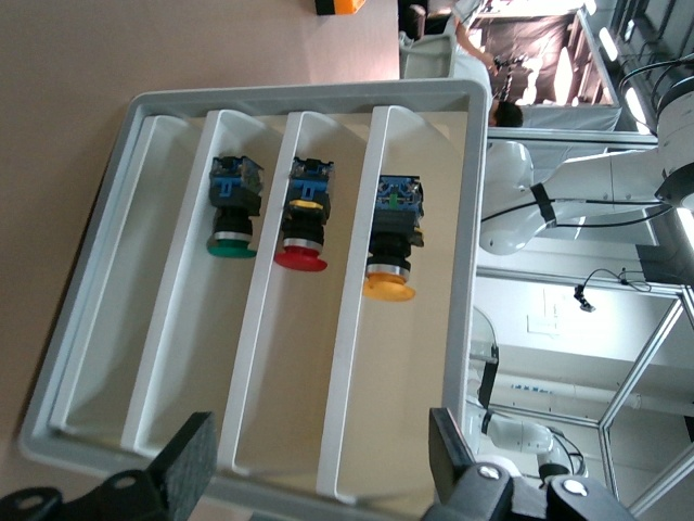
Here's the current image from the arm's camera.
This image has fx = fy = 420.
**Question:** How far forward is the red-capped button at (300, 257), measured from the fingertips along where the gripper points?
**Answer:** roughly 12.9 cm

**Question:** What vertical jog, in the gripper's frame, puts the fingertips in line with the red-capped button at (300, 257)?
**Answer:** up 5.6 cm

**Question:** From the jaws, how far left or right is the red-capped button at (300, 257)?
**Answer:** left 2.4 cm

